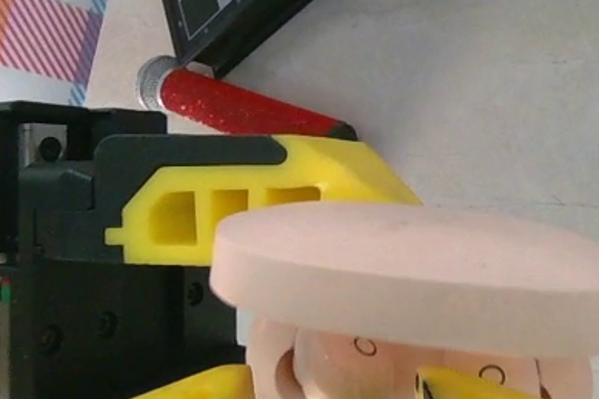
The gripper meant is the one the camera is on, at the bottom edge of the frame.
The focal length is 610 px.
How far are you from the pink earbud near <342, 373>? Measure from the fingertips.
6 millimetres.
